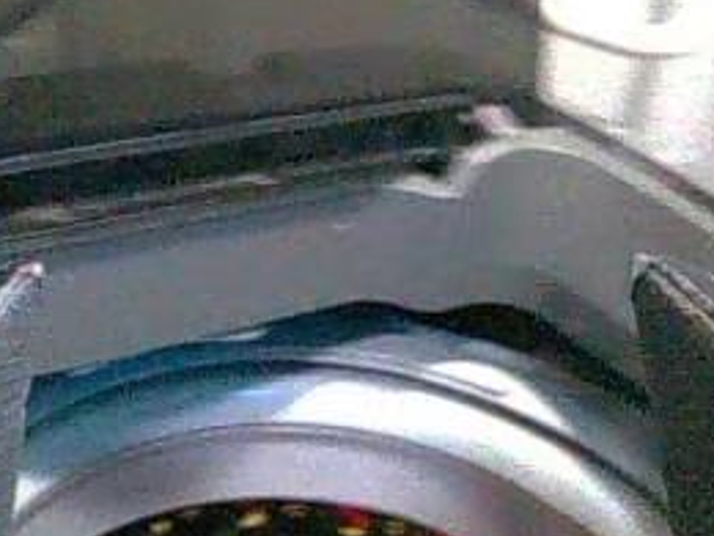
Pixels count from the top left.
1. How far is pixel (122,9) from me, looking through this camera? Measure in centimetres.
About 46.2cm
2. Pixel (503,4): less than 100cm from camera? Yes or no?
Yes
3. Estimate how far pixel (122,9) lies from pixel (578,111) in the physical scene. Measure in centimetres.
About 25.3cm
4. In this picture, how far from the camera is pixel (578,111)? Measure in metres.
About 0.595m
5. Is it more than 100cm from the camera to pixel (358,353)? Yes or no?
No
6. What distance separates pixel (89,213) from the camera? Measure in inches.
About 18.4in
